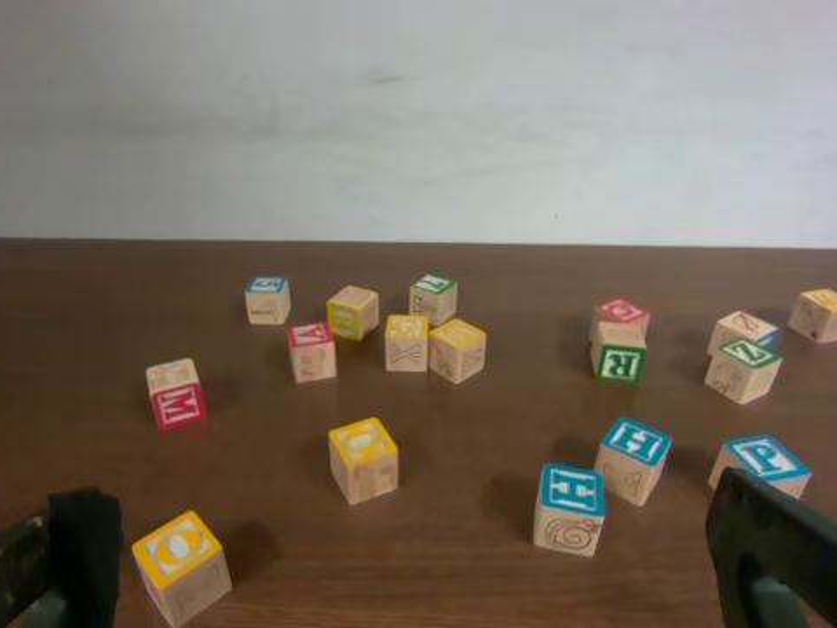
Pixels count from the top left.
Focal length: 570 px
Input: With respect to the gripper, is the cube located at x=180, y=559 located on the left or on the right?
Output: Left.
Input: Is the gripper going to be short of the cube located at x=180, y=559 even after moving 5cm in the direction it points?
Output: Yes.
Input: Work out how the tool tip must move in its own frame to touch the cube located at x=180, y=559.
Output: 9.5cm to the left, 13.5cm down and 10.6cm forward.
